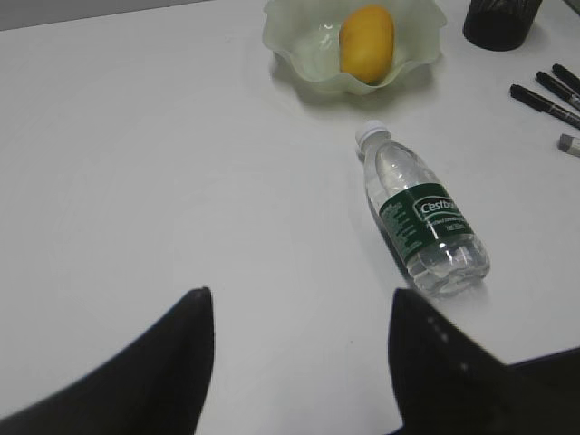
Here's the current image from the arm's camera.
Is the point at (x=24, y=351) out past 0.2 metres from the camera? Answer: yes
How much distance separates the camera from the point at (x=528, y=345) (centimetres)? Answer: Somewhere near 33.9 centimetres.
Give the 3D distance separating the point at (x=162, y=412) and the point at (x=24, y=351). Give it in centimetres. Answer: About 33.1 centimetres apart.
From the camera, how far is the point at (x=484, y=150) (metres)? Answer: That's 0.457 metres.
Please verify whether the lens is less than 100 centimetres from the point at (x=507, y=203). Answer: yes
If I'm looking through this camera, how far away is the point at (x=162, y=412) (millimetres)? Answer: Depth: 81 millimetres.
